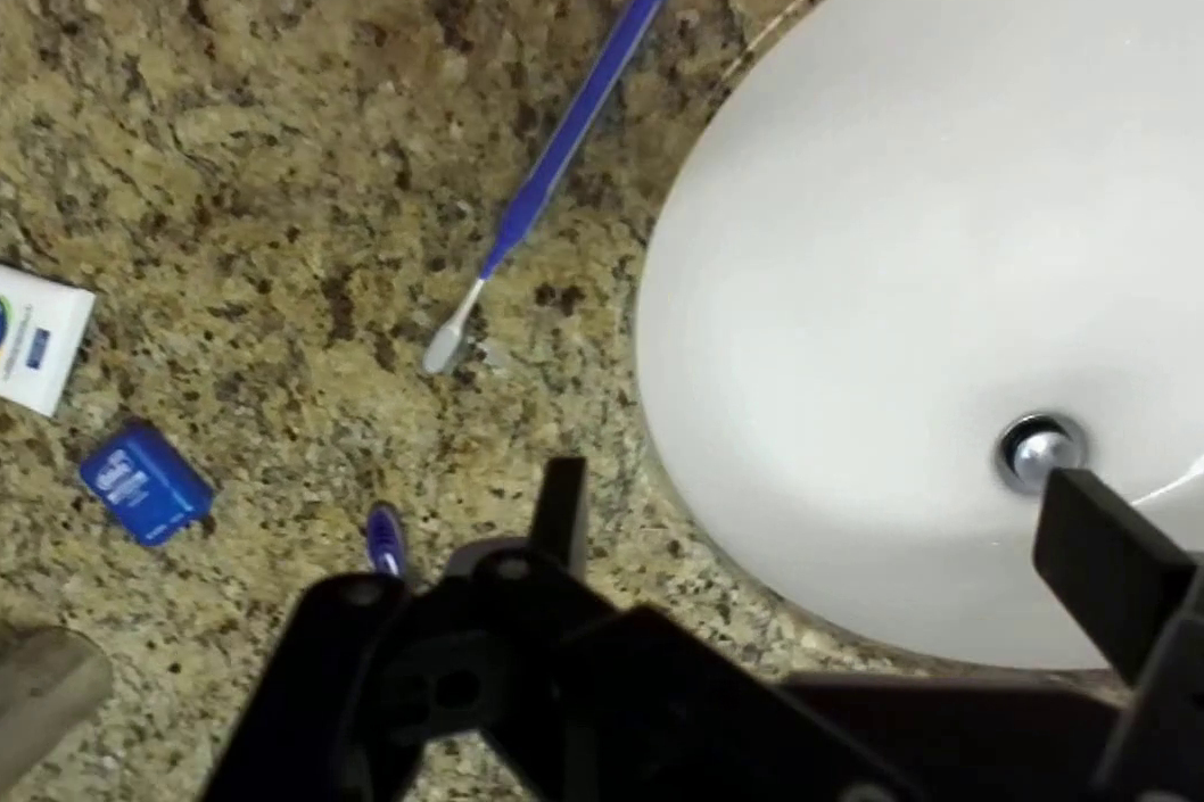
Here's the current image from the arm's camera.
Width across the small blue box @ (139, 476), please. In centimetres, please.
5.2 centimetres
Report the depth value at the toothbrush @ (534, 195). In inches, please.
13.4 inches
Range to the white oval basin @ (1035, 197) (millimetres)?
340 millimetres
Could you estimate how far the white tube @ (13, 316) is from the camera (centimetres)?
37.4 centimetres
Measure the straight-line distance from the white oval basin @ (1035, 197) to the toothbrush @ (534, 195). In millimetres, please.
204 millimetres
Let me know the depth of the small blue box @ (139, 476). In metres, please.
0.392 metres
